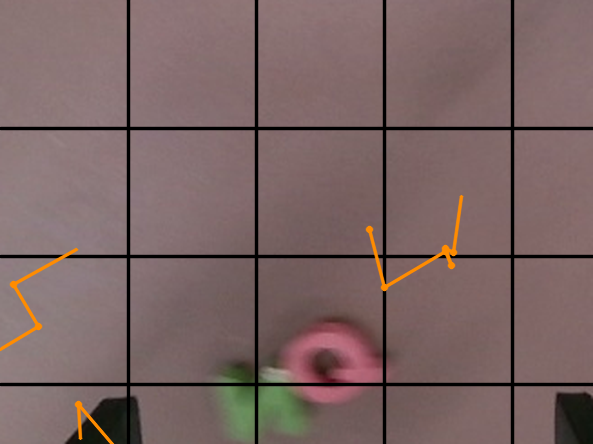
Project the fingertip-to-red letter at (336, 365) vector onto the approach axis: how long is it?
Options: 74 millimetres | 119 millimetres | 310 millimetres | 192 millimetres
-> 119 millimetres
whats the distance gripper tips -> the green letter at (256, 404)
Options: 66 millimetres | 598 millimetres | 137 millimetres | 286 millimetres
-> 137 millimetres
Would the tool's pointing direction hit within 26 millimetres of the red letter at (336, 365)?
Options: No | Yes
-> No
